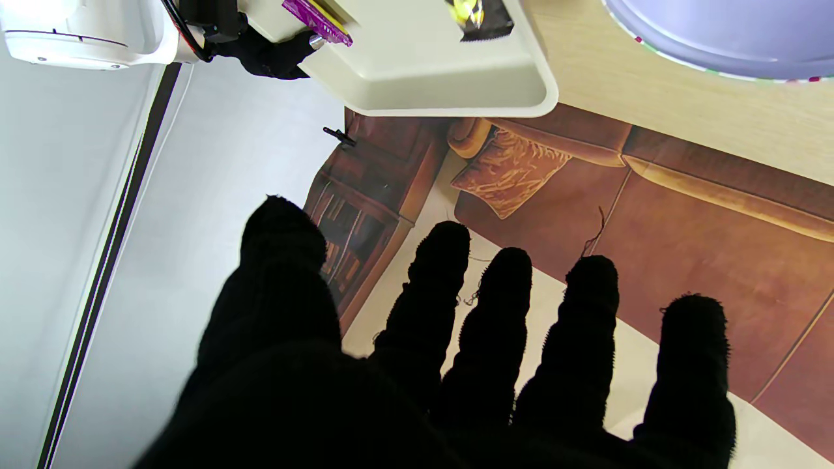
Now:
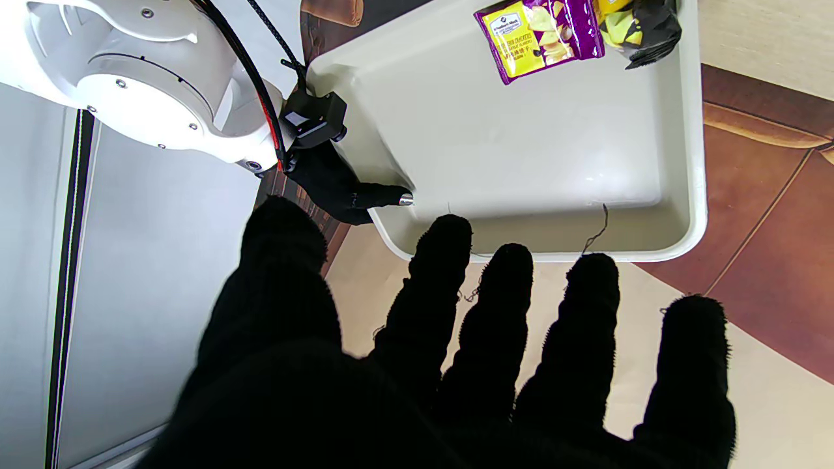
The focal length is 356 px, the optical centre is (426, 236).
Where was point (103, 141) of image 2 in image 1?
[149, 193]
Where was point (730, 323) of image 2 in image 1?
[783, 427]
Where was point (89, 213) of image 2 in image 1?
[122, 261]
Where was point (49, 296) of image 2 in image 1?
[68, 341]
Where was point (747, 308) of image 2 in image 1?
[801, 412]
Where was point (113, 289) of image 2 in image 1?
[130, 337]
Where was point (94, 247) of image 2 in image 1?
[120, 294]
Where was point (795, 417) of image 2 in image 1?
out of view
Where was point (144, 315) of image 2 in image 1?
[155, 365]
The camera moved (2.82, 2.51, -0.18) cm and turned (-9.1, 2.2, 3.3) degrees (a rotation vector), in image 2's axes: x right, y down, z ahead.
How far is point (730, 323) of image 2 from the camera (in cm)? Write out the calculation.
Match in image 1: (783, 427)
Lens distortion: too large to triangulate
Depth by eye ≈ 56.7 cm
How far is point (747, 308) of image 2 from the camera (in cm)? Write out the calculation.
Match in image 1: (801, 412)
Lens distortion: too large to triangulate
Depth by eye ≈ 55.5 cm
